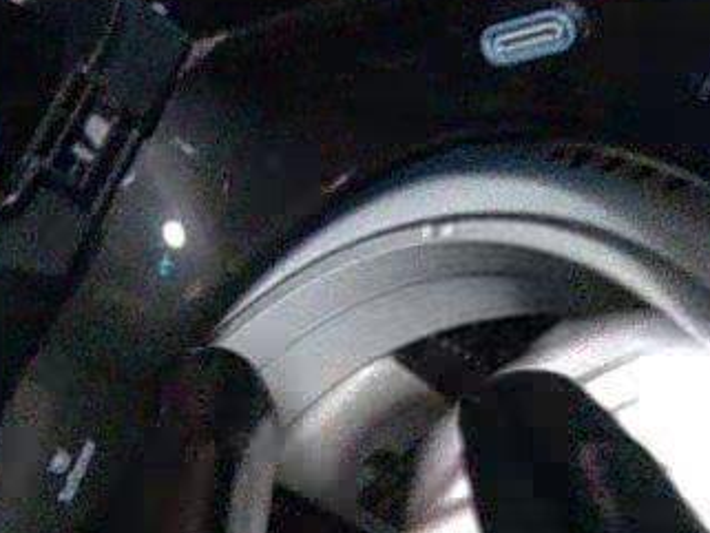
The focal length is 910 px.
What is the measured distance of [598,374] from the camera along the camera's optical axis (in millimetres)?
360

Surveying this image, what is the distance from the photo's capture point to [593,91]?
35.7cm

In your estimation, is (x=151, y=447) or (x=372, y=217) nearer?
(x=151, y=447)

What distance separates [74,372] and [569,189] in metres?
0.257

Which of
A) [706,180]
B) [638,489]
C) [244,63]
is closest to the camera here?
[638,489]

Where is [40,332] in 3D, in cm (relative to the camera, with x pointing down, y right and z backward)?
(3.3, -15.8, -44.1)

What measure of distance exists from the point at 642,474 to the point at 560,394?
1.8 centimetres

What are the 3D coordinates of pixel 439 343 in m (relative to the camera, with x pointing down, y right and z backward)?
(0.049, 0.052, -0.570)

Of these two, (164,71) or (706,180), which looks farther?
(164,71)

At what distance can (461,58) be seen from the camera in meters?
0.388

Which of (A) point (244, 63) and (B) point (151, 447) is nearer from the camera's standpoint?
(B) point (151, 447)

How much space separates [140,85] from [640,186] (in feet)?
0.836

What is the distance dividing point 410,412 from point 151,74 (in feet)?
0.889

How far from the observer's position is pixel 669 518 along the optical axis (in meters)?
0.070

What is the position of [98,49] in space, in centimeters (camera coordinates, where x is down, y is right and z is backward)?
(-10.8, -12.9, -44.8)

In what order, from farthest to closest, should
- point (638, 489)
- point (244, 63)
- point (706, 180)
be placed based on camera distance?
1. point (244, 63)
2. point (706, 180)
3. point (638, 489)

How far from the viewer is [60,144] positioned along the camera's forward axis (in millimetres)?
439

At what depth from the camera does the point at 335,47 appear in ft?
1.403

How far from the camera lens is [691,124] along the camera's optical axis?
334mm

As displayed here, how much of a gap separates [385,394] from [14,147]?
286mm

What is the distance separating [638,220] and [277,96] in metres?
0.189

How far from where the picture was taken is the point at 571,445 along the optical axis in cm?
8.1

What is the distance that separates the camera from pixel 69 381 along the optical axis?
0.447m
